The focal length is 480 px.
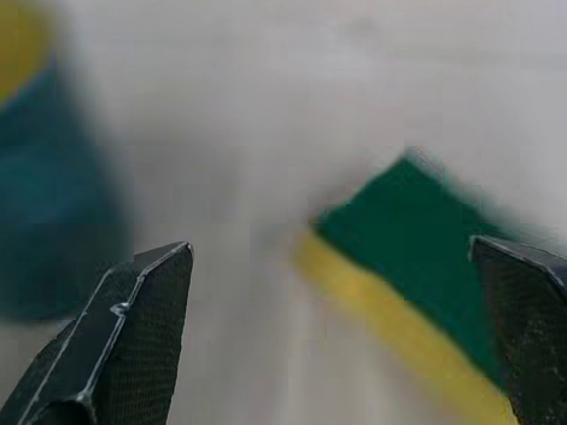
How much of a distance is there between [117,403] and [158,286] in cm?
2.1

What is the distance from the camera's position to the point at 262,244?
184 millimetres

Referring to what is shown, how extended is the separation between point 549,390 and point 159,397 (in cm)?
6.0

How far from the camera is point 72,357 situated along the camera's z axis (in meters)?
0.06

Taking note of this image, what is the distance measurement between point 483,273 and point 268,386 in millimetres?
85

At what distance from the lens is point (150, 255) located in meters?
0.09

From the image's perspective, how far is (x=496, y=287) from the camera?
0.09 meters

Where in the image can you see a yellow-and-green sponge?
(432, 278)

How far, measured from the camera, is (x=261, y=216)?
19.3 cm

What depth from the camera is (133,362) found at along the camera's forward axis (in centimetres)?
6.7

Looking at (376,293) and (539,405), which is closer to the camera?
(539,405)

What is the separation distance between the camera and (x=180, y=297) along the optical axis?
0.09 m

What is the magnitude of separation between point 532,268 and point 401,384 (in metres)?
0.09

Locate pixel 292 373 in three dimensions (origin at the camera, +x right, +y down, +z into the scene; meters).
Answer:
(0.003, 0.053, 0.156)

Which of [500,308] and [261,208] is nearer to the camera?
[500,308]

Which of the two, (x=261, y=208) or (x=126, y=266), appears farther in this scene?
(x=261, y=208)

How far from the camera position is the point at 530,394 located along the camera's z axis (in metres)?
0.08

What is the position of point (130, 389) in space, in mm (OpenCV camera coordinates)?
(-21, 25, 66)
